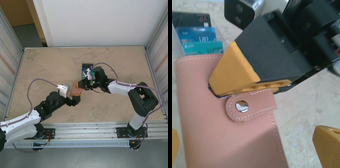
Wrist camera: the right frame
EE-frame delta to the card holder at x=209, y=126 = left 2.5cm, up 0.1cm, forward 0.5cm
